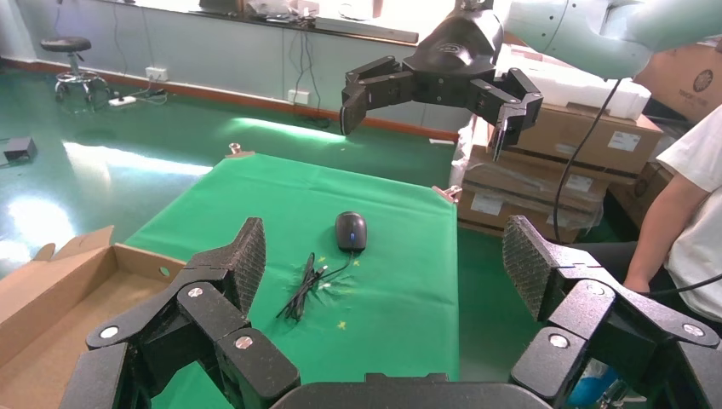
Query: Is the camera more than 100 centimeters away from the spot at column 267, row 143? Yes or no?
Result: Yes.
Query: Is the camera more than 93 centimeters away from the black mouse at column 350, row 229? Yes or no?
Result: No.
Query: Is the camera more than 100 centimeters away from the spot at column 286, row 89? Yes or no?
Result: Yes.
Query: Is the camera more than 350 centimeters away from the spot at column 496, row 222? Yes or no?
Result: No.
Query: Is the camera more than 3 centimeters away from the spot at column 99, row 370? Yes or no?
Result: Yes.
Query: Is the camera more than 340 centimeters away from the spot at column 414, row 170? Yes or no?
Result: No.
